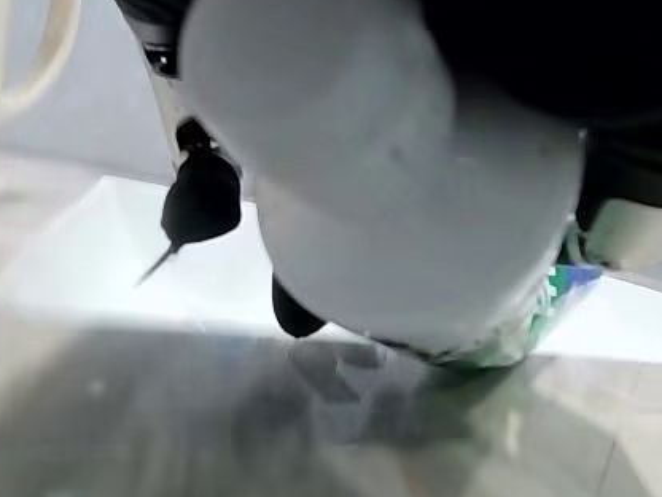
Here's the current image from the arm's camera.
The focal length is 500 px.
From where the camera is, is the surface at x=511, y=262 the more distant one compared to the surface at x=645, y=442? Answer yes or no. No
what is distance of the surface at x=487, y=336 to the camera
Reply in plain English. About 10.2 cm from the camera.
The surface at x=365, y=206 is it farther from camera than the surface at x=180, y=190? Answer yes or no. No
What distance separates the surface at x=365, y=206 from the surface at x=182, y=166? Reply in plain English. Around 7.6 cm, point to point.
